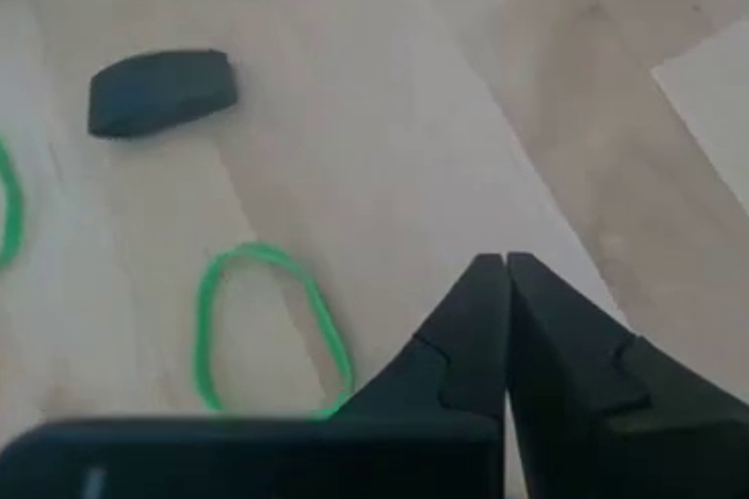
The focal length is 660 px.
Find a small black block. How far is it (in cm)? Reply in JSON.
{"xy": [159, 90], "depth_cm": 22.5}
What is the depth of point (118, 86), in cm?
22.5
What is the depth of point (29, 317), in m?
0.231
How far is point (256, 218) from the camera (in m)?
0.226
